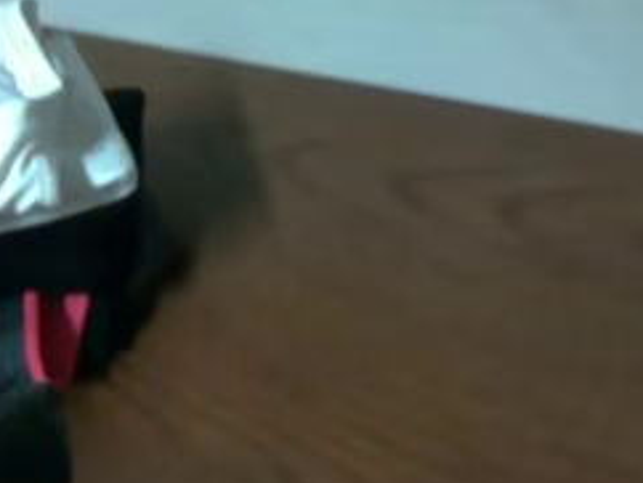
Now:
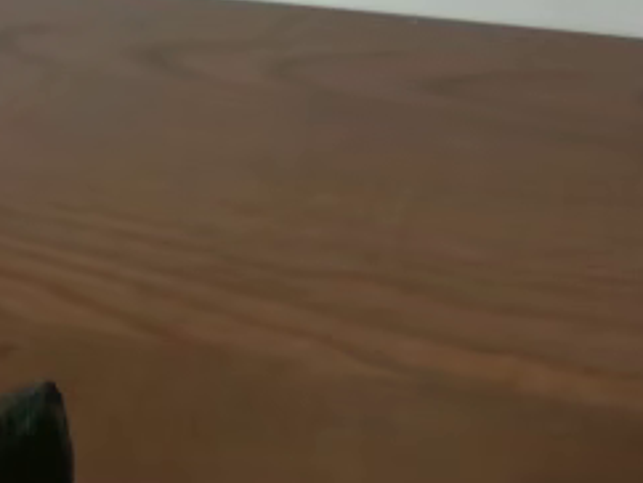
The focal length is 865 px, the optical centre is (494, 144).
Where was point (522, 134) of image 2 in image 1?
out of view
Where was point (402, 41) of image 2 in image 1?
[616, 169]
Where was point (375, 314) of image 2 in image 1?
out of view
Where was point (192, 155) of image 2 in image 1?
[440, 323]
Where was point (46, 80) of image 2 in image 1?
[322, 218]
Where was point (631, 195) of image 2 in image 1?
out of view
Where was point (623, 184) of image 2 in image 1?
out of view
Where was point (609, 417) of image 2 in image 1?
out of view
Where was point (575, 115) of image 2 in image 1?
out of view
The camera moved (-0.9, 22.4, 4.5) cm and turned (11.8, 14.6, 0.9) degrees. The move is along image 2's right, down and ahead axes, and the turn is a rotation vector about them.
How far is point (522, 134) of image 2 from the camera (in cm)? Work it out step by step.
In image 1: out of view, so can't triangulate
Estimated depth ≈ 48.9 cm
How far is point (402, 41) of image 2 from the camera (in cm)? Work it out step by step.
In image 1: (616, 169)
Lens distortion: small
With the camera's turn undone = (616, 169) rotated by (-11.8, -14.6, -0.9) degrees = (396, 351)
Shift in y = 351 - 41 = 310 px
Pixels from centre = 351 - 144 = 207 px
Depth = (focal length × move down - pixels from centre × move ahead) / shift = (865 × 22.4 - 207 × 4.5) / 310 = (19376 - 931.5) / 310 = 18444.5 / 310 = 59.5 cm
